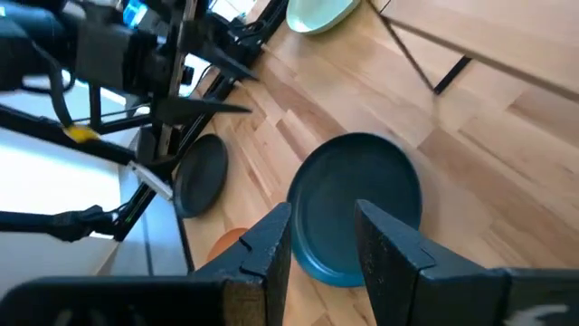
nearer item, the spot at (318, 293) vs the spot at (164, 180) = the spot at (318, 293)
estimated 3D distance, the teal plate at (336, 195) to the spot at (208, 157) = 378mm
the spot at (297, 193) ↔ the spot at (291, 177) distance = 60mm
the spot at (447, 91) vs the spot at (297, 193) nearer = the spot at (447, 91)
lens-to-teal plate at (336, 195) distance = 414mm
